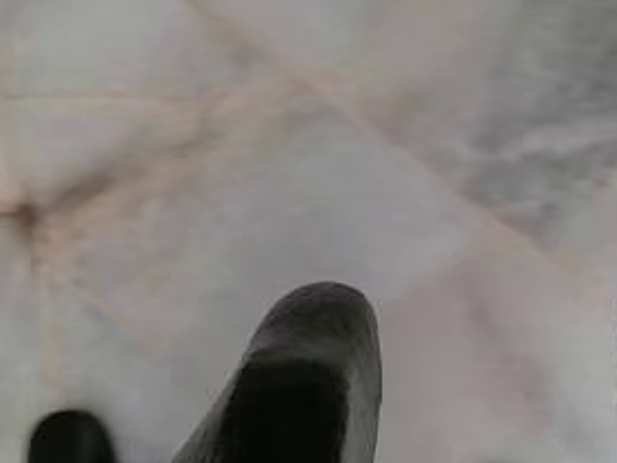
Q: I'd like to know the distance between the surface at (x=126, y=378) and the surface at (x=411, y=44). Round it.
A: 34 cm
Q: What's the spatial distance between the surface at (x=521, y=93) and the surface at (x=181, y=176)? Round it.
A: 27 cm
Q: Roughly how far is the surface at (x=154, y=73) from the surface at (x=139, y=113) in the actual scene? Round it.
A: 3 cm
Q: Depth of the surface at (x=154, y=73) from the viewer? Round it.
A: 72 cm
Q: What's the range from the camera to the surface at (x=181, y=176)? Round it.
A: 71 cm
